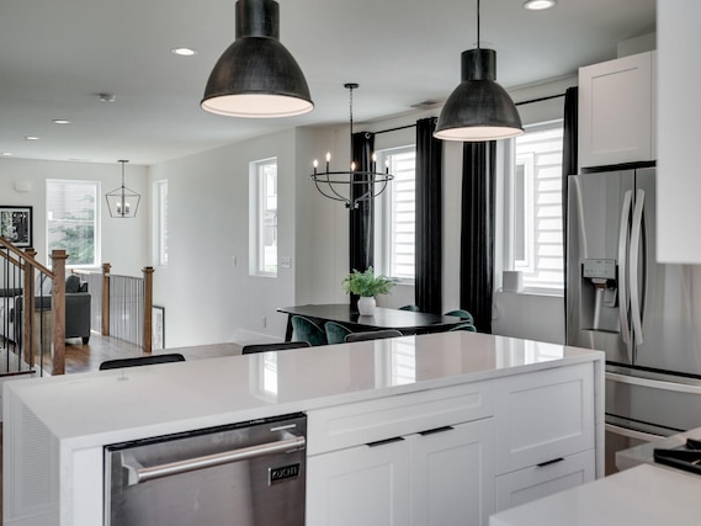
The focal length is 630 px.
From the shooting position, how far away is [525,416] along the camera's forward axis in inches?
95.4

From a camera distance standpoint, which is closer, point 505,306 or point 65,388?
point 65,388

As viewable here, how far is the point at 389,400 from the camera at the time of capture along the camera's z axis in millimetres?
2022

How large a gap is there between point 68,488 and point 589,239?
121 inches

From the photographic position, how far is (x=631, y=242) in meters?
3.41

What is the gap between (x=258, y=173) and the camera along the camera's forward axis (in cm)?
829

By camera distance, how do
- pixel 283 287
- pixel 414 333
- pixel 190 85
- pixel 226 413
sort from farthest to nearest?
pixel 283 287
pixel 190 85
pixel 414 333
pixel 226 413

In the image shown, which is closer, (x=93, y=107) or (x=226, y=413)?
(x=226, y=413)

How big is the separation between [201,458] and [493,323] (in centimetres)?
423

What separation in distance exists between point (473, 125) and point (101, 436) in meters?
1.82

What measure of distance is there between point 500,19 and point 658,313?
188 centimetres

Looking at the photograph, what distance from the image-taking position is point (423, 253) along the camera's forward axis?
6.00 m

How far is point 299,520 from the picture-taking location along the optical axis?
1.79 meters

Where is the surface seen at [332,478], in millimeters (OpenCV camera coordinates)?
(-55, 636, 1870)

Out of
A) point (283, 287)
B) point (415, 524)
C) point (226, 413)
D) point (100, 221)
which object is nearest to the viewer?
point (226, 413)

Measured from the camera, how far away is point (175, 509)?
1.56 metres

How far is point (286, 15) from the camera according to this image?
12.1 feet

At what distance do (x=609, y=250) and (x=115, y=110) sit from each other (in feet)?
16.4

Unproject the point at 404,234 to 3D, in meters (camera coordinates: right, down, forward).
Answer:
(0.56, -0.29, 6.59)

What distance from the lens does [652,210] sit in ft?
11.1

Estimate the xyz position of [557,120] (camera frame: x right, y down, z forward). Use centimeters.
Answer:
(163, -112, 501)

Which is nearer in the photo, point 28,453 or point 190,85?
point 28,453

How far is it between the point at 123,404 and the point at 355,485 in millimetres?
723
